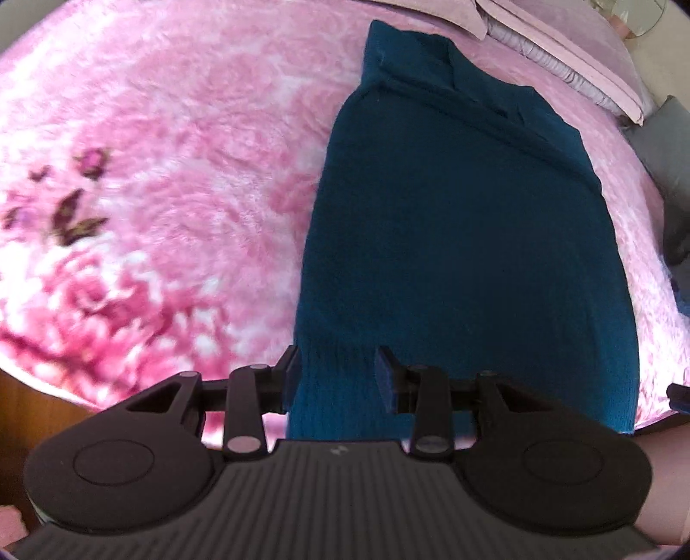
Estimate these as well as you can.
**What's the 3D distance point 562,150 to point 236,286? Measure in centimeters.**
roughly 49.7 centimeters

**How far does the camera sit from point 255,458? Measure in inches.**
About 2.3 inches.

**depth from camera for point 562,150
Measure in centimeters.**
About 38.8 centimeters from the camera.

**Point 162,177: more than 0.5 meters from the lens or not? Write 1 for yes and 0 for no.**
0

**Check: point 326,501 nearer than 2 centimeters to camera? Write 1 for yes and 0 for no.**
0

